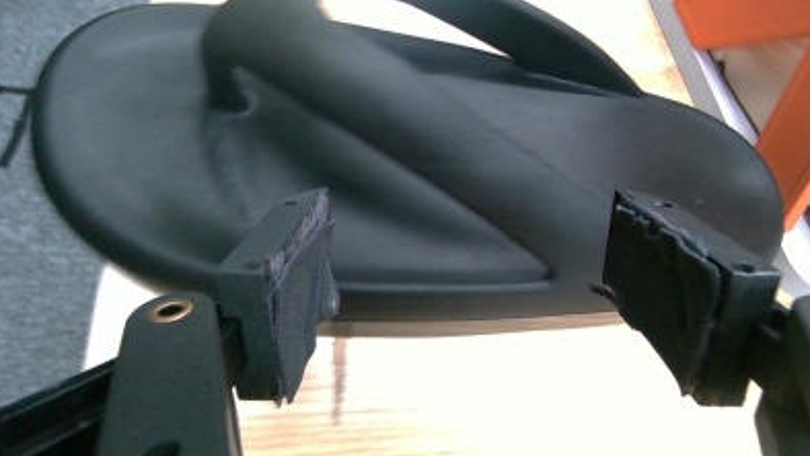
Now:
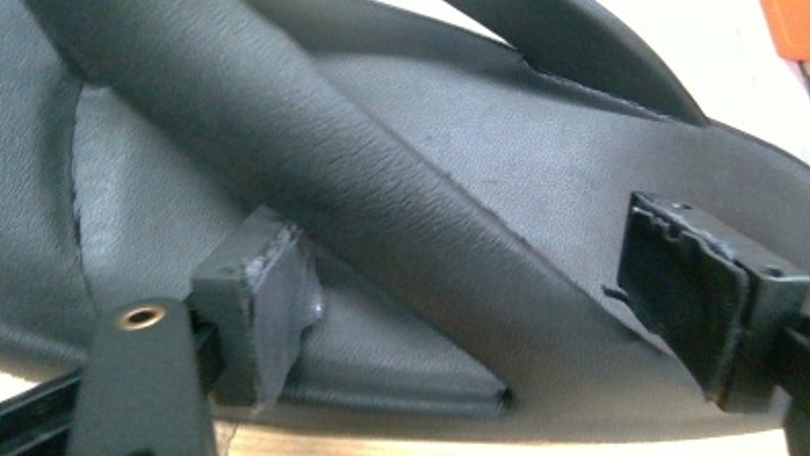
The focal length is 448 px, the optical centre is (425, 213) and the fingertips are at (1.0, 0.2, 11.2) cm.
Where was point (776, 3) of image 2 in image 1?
[686, 10]
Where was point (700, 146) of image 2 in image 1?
[641, 113]
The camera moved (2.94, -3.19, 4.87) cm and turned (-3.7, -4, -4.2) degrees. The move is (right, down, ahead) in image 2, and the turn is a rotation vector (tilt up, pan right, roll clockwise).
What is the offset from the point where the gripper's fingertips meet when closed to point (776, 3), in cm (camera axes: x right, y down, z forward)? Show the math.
Match in image 1: (686, 10)
Lens distortion: small, but there's too little parallax to triangulate reliably
Estimated depth ≈ 17.9 cm
Right of the camera ≈ 14.2 cm
Down from the camera ≈ -8.5 cm
From the fingertips = (right, down, depth) - fingertips = (14.2, -8.5, 17.9) - (1.0, 0.2, 11.2) = (13.2, -8.7, 6.7) cm
Would closing now pinch that exact spot? no
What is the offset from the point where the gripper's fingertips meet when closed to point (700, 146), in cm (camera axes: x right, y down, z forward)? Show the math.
Match in image 1: (641, 113)
Lens distortion: small
Corrected for the turn = (641, 113) rotated by (3.7, 4, 4.2) degrees = (693, 96)
Shift in y = 96 - 146 = -50 px
Pixels from centre = 96 - 213 = -117 px
Depth = (focal length · move down - pixels from centre · move ahead) / shift = (448 · (-3.19) - (-117) · 4.87) / (-50) = (-1429.12 - (-569.79)) / (-50) = -859.33 / (-50) = 17.2 cm
Right of the camera = (x - centre x) · depth / focal length = (700 - 425) · 17.2 / 448 = 10.6 cm
Down from the camera = (y - centre y) · depth / focal length = (146 - 213) · 17.2 / 448 = -2.6 cm
From the fingertips = (right, down, depth) - fingertips = (10.6, -2.6, 17.2) - (1.0, 0.2, 11.2) = (9.6, -2.8, 6.0) cm
Would closing now pinch that exact spot? no
